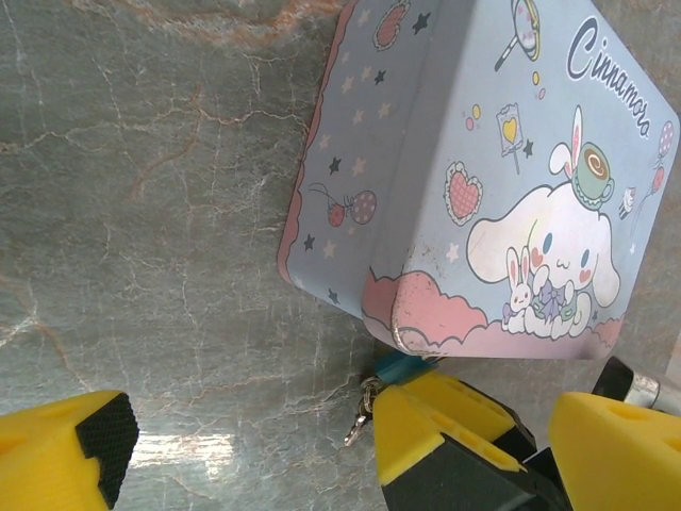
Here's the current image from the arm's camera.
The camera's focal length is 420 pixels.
1. What's the left-right, up-down, front-back correction to get the jaws on the pastel-blue cartoon tin near (480, 181), in centimeters?
Roughly 4.2 cm to the right, 3.7 cm up and 5.7 cm forward.
2. What advance is still needed to bring the fingertips level with the padlock near (402, 367), in centimeters?
Something like 10.8 cm.
3. For alignment with the padlock near (402, 367), what lateral step should the arm take, in centimeters?
Around 3.3 cm to the right.
